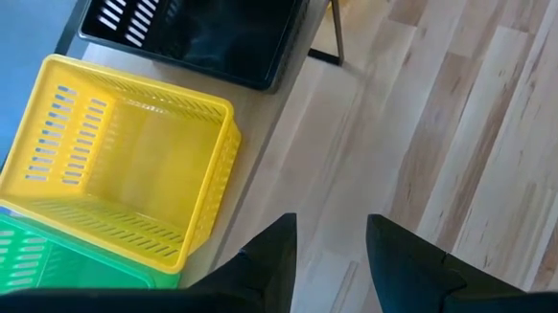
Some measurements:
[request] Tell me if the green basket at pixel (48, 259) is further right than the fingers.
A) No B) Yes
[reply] A) No
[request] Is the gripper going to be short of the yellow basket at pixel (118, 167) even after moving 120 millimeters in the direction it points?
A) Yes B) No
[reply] A) Yes
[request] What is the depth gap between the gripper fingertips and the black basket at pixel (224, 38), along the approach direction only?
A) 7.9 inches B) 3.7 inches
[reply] A) 7.9 inches
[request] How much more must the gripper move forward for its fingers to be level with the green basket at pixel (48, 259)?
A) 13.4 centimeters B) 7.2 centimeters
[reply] A) 13.4 centimeters
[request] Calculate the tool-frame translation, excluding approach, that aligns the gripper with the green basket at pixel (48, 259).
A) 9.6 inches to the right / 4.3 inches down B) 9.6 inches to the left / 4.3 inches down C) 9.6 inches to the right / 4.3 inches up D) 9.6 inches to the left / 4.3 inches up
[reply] B) 9.6 inches to the left / 4.3 inches down
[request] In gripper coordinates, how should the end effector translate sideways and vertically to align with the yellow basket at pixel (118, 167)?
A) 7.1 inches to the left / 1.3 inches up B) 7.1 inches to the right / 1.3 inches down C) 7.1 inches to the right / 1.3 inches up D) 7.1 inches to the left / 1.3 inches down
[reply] D) 7.1 inches to the left / 1.3 inches down
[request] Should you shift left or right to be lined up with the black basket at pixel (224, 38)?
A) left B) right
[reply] A) left
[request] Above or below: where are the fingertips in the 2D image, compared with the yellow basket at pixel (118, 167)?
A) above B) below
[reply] B) below
